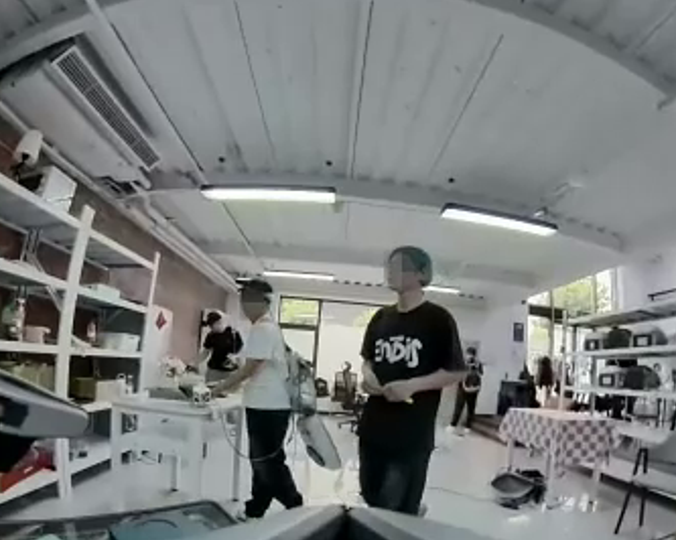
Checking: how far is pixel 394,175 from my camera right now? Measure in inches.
116.3
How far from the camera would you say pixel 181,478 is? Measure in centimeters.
194.0
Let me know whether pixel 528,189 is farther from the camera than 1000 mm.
Yes.
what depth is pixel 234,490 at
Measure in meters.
1.741
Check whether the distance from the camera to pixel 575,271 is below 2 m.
No.
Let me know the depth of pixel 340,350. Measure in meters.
4.865
